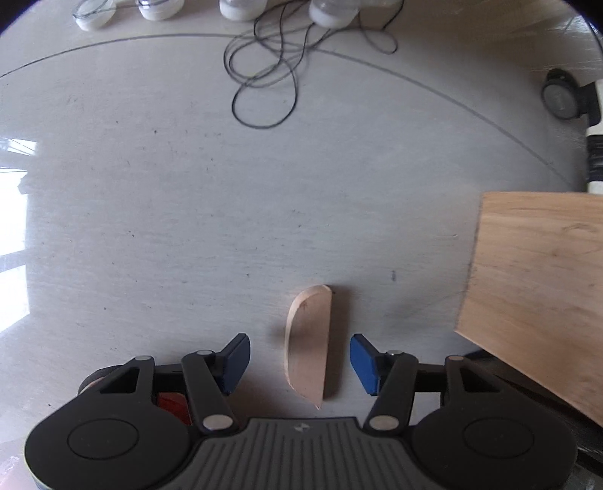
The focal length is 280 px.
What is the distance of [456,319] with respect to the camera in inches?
8.21

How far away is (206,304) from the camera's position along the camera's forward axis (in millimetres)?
168

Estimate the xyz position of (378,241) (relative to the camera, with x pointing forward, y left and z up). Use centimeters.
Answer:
(18.1, -5.1, 2.3)

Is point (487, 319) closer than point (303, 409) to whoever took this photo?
Yes

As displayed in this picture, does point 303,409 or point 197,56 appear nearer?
point 197,56

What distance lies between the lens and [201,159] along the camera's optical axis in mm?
149

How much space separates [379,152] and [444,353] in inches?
6.80

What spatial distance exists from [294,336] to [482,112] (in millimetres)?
241

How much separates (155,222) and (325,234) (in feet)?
0.345

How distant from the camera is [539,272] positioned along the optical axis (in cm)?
12.9

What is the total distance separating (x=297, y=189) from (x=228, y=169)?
0.140 feet

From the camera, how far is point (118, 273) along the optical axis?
0.152 metres

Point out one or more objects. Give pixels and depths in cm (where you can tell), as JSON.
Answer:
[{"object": "thin black cable", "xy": [271, 75]}, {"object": "grey floor", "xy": [225, 207], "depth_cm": 15.8}, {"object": "caster wheel", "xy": [561, 100]}]

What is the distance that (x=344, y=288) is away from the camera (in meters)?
0.184

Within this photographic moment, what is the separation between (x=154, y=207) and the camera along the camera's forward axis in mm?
149

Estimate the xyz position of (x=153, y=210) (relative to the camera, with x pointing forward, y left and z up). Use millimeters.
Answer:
(149, 89, 39)

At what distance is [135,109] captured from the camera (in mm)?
131

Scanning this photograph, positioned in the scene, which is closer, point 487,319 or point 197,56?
point 197,56
